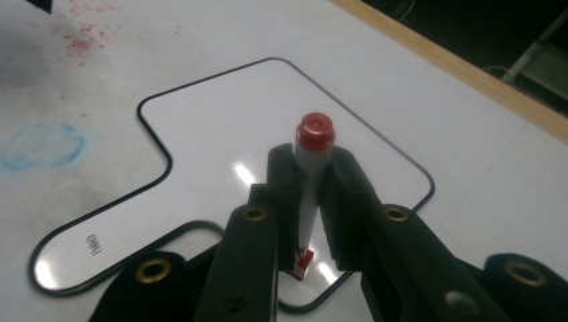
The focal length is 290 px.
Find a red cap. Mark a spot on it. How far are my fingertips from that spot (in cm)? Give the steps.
Where the fingertips would meet: at (306, 177), depth ≈ 11.2 cm
Red cap: at (314, 130), depth ≈ 8.5 cm
Ahead = object depth - fingertip depth = 8.5 - 11.2 = -2.7 cm
Right of the fingertips ≈ 0.0 cm
Down from the fingertips ≈ -1.5 cm
Distance = √(ahead² + right² + down²) = √((-2.7)² + 0.0² + (-1.5)²) = 3.1 cm
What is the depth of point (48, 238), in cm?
16.2
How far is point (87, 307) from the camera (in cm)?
14.8
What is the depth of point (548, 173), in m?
0.265
